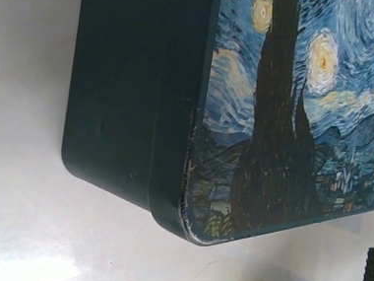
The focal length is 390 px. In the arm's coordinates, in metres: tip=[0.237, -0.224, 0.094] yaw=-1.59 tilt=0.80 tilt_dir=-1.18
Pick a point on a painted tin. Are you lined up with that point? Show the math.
Painted tin: pixel (311, 59)
Going straight down, the gripper lands at: (30, 195)
Error right in the image ~ 0.069 m
Error up in the image ~ 0.050 m
Image right, in the arm's axes = (cos(yaw), sin(yaw)) = (cos(-1.59), sin(-1.59)) = (-0.019, -1.000)
Image up, in the arm's axes = (-sin(yaw), cos(yaw)) = (1.000, -0.019)
Move = error right * image right + error up * image up = 0.069 * (-0.019, -1.000) + 0.050 * (1.000, -0.019) = (0.049, -0.070) m
Target = tip + move = (0.237, -0.224) + (0.049, -0.070) = (0.286, -0.294) m
Length of the move = sqrt(0.049**2 + (-0.070)**2) = 0.085 m
Lined up (within 0.02 m)? 0.085 >= 0.02, so no
